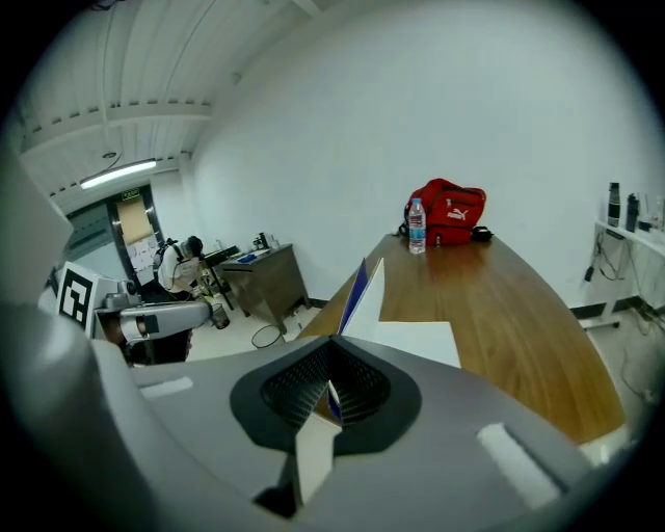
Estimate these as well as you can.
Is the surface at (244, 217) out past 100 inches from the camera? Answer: No
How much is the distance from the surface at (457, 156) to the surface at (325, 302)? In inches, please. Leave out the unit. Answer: 60.4
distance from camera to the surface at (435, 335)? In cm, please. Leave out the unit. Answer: 23.6
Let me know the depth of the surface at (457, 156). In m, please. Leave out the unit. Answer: 0.600
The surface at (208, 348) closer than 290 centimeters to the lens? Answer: Yes
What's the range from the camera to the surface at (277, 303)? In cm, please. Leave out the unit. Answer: 136.3
